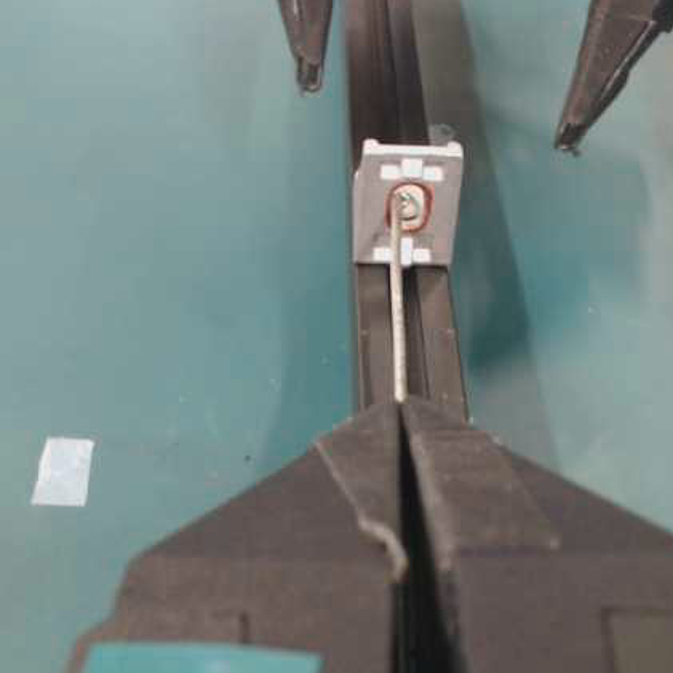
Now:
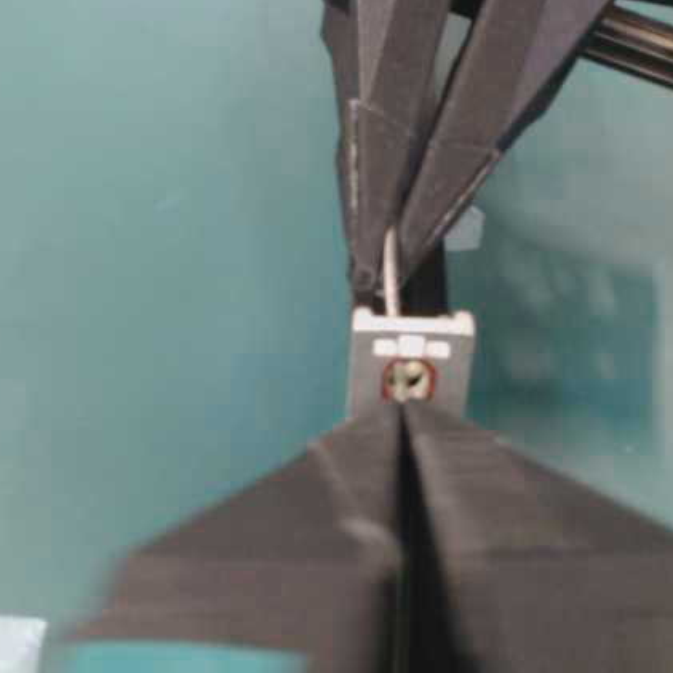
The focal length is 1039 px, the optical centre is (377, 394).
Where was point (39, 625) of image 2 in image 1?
[88, 445]
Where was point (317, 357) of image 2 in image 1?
[316, 244]
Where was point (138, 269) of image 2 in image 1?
[153, 177]
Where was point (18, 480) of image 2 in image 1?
[60, 337]
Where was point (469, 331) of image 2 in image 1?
[459, 155]
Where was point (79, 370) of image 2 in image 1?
[106, 254]
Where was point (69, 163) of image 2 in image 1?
[84, 96]
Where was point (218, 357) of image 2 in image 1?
[229, 244]
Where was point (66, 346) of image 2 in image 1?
[93, 236]
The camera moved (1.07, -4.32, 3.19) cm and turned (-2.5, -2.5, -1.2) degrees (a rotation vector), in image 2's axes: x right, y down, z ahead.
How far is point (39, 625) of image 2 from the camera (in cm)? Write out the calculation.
Same point in image 1: (88, 445)
Lens distortion: small
Corrected for the turn = (88, 445) rotated by (2.5, 2.5, 1.2) degrees = (136, 394)
Shift in y = 394 − 625 = -231 px
Pixels from centre = 394 − 394 = 0 px
Depth = (focal length × move down − pixels from centre × move ahead) ÷ shift = (1039 × (-4.32) − 0 × 3.19) ÷ (-231) = (-4488.48 − 0) ÷ (-231) = -4488.48 ÷ (-231) = 19.4 cm
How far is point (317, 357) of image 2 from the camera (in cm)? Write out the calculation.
Same point in image 1: (316, 244)
Lens distortion: small
Corrected for the turn = (316, 244) rotated by (2.5, 2.5, 1.2) degrees = (365, 197)
Shift in y = 197 − 357 = -160 px
Pixels from centre = 197 − 394 = -197 px
Depth = (focal length × move down − pixels from centre × move ahead) ÷ shift = (1039 × (-4.32) − (-197) × 3.19) ÷ (-160) = (-4488.48 − (-628.43)) ÷ (-160) = -3860.05 ÷ (-160) = 24.1 cm
